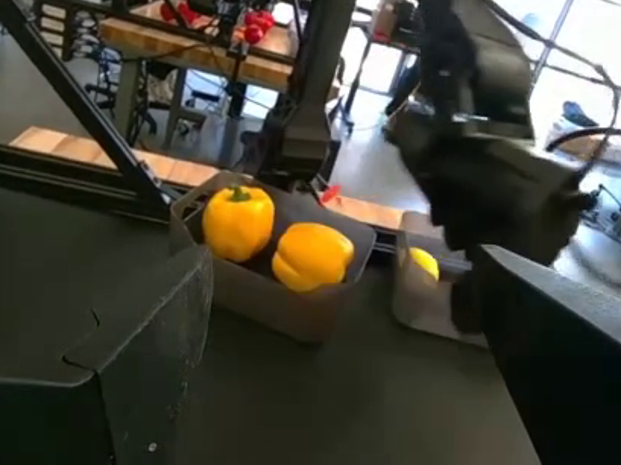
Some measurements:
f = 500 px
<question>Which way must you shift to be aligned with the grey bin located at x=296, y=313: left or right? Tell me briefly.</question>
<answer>The grey bin located at x=296, y=313? left.</answer>
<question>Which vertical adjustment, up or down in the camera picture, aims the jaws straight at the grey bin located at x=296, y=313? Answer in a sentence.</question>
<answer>It's down.</answer>
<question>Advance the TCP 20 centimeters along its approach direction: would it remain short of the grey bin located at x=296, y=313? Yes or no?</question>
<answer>Yes.</answer>
